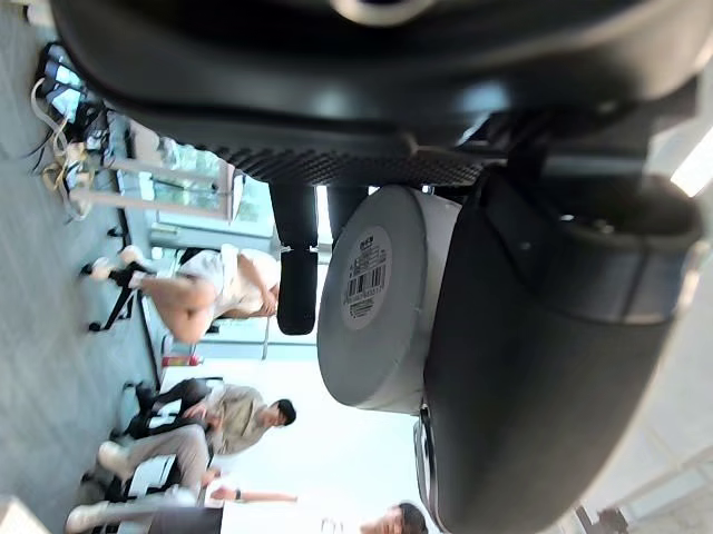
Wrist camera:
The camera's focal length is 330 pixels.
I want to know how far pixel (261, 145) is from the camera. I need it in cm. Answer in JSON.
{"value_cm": 5.7}
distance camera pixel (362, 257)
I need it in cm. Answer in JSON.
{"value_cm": 9.9}
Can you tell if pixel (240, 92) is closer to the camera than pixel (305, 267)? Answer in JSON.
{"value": true}
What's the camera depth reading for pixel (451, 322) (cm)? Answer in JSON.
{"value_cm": 6.4}
